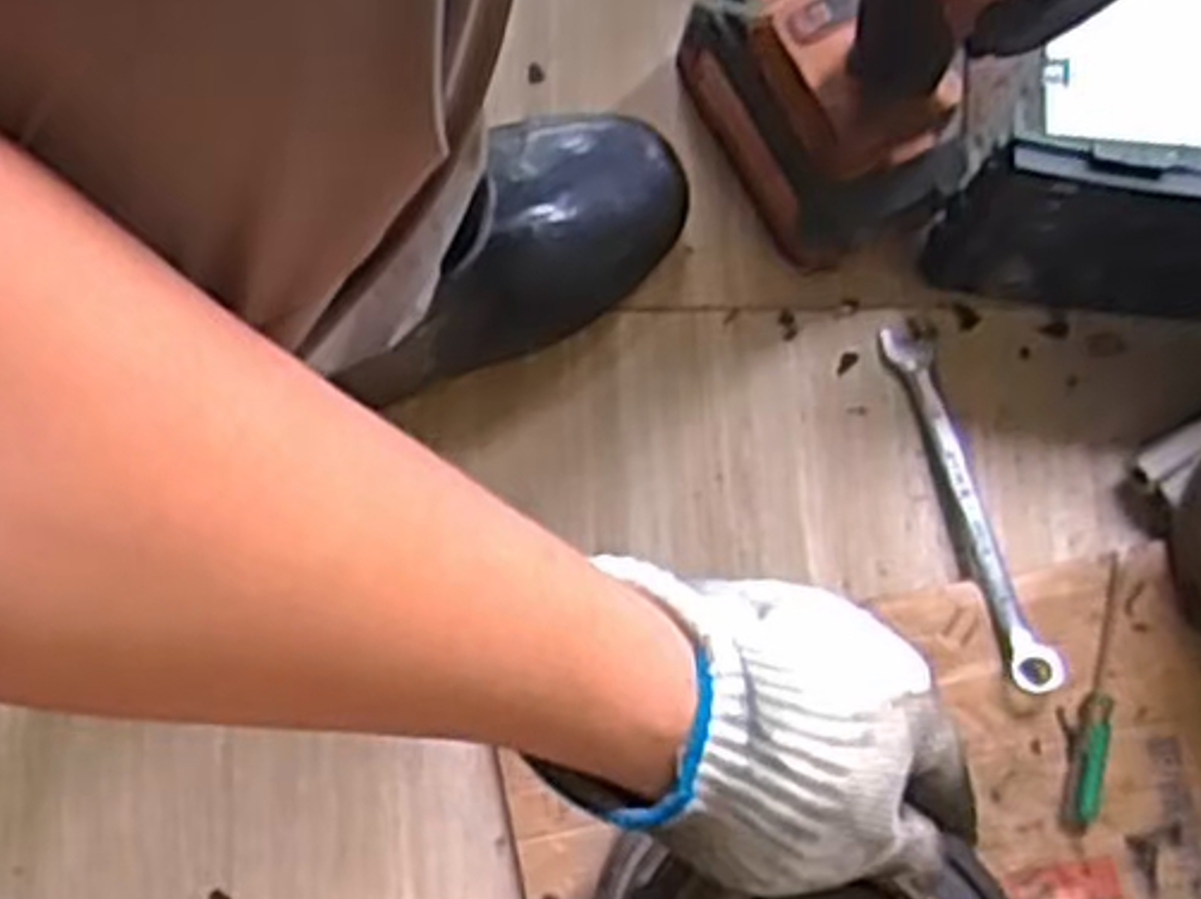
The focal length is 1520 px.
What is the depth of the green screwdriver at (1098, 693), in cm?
66.4
